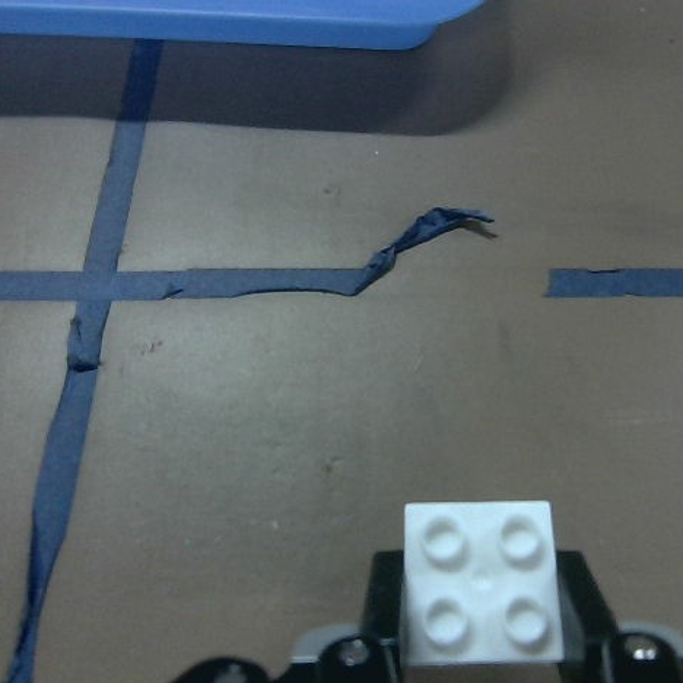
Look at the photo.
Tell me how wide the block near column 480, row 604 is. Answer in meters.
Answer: 0.032 m
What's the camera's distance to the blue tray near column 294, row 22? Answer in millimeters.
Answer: 208 mm
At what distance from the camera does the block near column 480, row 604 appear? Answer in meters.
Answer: 0.139 m
